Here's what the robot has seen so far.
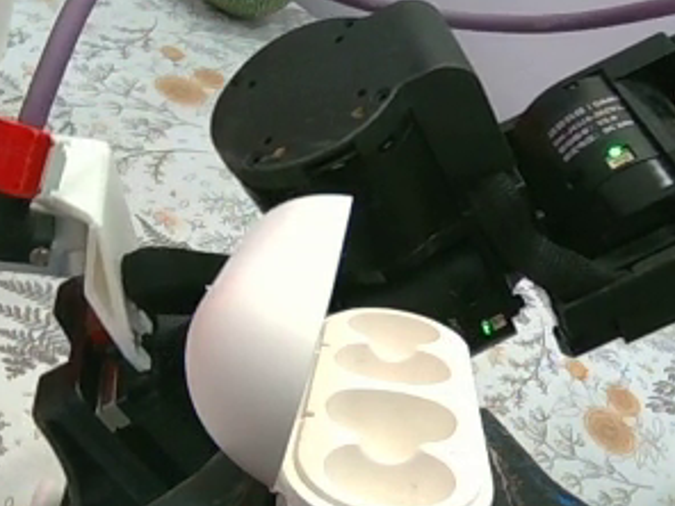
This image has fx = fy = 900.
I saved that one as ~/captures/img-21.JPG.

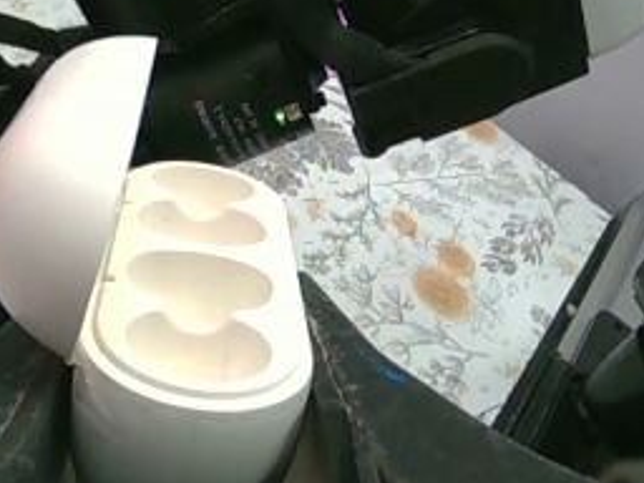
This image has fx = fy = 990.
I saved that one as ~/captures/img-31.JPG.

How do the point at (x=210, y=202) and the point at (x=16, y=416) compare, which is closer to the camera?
the point at (x=16, y=416)
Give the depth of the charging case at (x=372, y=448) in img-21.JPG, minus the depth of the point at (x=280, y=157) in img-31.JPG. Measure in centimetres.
-52.5 centimetres
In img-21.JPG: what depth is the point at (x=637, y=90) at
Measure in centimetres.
28.3 centimetres
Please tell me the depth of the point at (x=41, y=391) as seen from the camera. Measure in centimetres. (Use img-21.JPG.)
27.2 centimetres
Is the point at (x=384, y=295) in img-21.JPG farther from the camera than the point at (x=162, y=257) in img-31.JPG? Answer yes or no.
yes
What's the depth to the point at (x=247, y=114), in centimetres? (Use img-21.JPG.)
24.4 centimetres
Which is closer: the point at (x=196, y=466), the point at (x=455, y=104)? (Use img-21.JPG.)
the point at (x=455, y=104)
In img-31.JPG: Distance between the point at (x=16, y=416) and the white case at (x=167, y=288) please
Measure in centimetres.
2.4 centimetres
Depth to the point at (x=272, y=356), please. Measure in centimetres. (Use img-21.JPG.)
10.4 centimetres
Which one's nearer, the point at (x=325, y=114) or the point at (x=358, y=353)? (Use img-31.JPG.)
the point at (x=358, y=353)
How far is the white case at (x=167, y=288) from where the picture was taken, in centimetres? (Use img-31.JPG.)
10.6 centimetres
